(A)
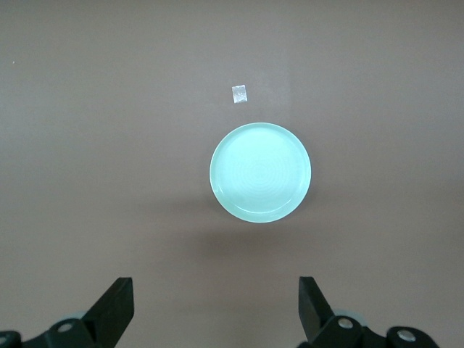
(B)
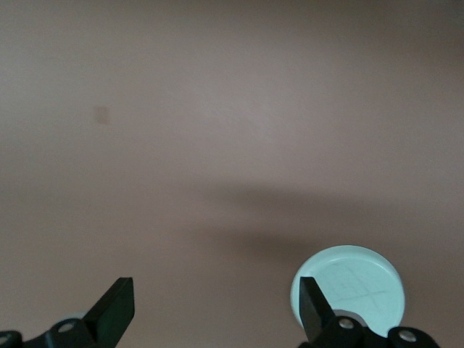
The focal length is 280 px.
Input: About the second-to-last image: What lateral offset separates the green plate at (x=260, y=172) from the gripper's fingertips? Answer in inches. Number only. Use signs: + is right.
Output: 2.3
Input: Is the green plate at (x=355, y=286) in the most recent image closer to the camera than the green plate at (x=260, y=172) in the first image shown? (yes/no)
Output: yes
